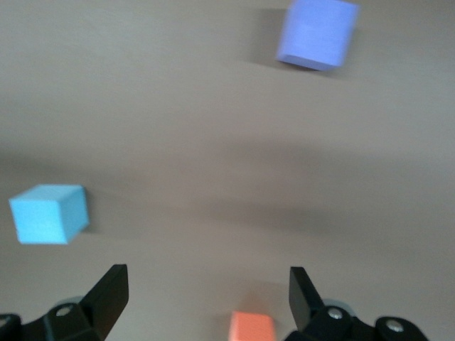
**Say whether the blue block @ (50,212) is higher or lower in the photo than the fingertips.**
higher

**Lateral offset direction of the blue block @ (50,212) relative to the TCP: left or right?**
left

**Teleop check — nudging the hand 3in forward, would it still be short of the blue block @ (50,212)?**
yes

